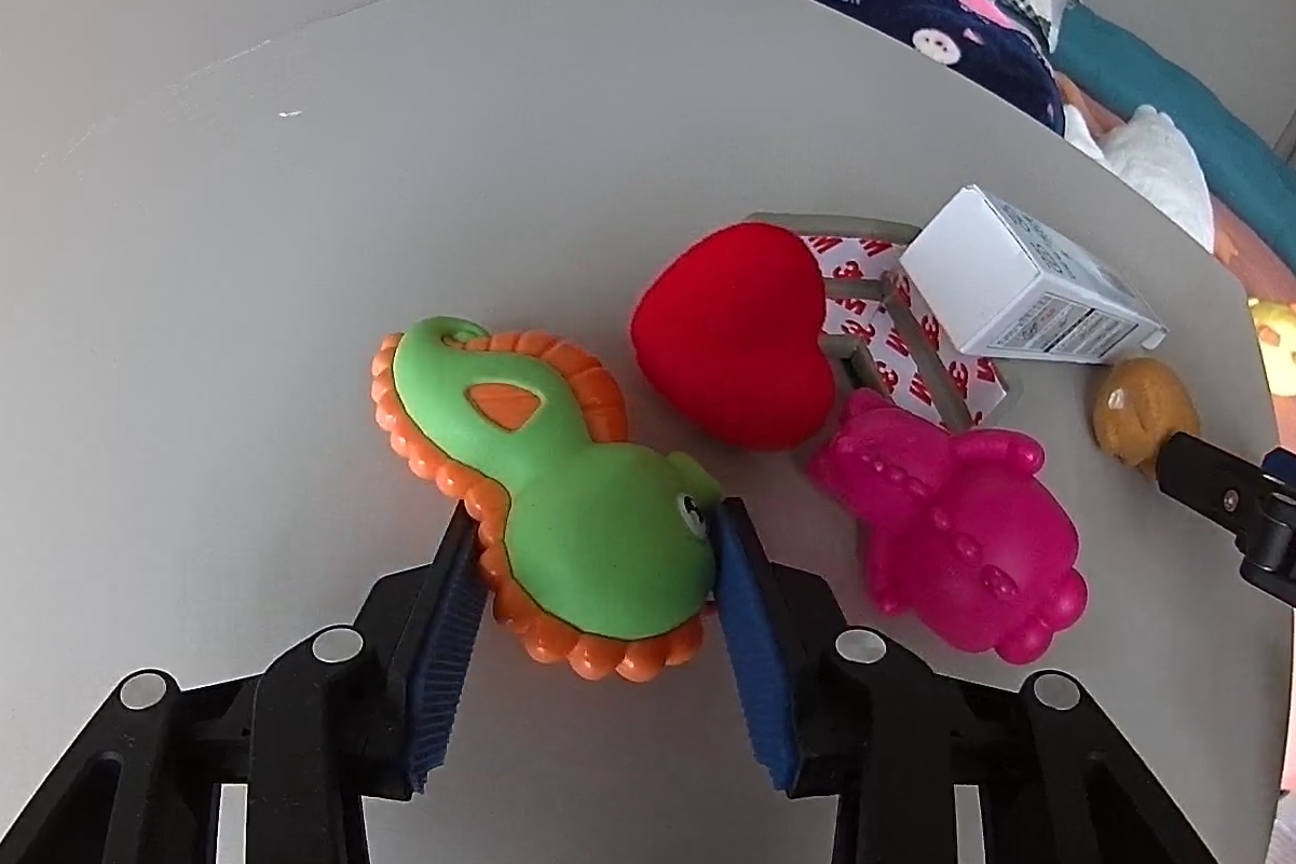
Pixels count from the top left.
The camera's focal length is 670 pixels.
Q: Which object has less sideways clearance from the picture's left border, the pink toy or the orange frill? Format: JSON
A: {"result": "the orange frill"}
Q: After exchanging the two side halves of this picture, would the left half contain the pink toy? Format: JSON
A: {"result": "yes"}
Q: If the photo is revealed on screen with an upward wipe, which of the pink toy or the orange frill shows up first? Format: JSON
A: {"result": "the orange frill"}
